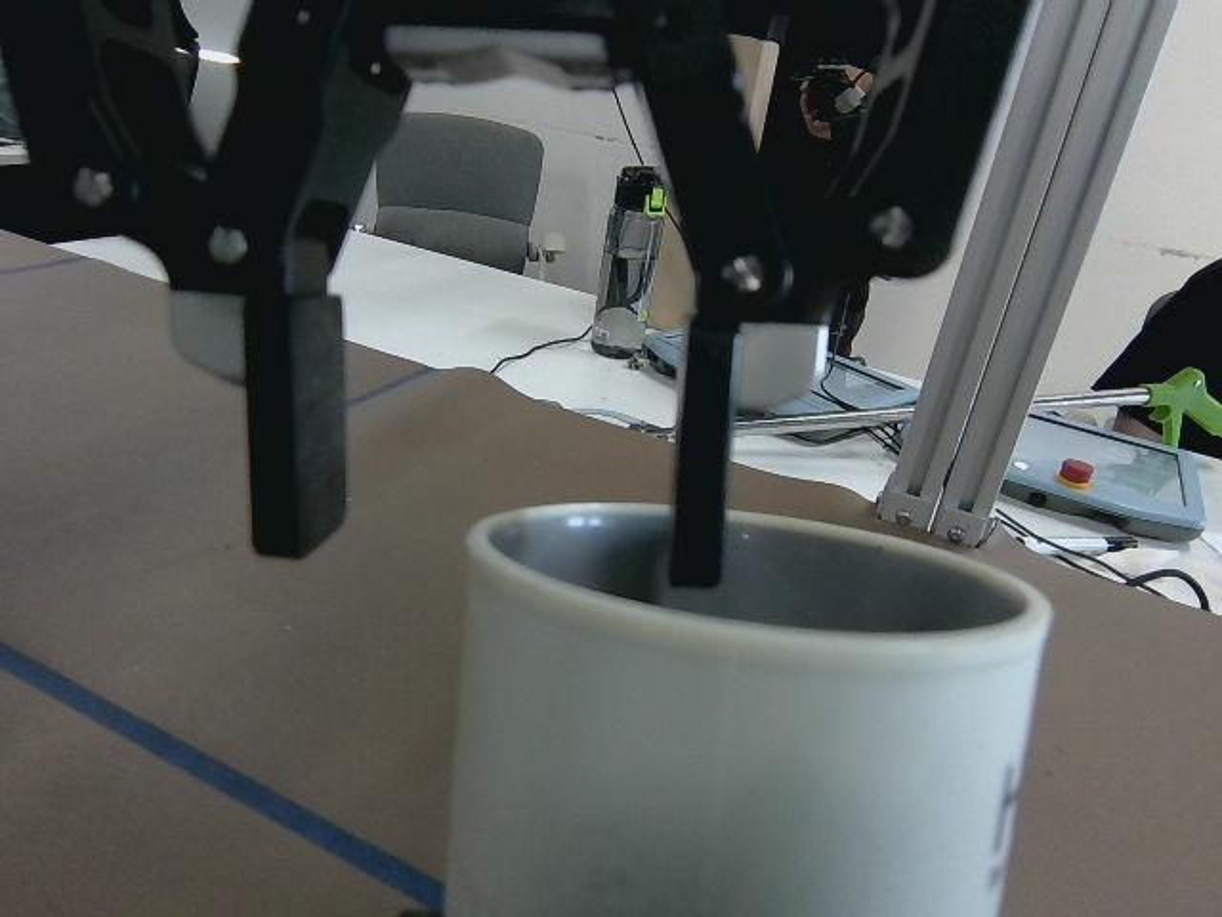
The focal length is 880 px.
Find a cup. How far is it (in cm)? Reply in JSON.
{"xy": [791, 740], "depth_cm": 10.2}
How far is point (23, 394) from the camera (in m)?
0.57
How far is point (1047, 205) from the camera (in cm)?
47.4
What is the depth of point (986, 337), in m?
0.51
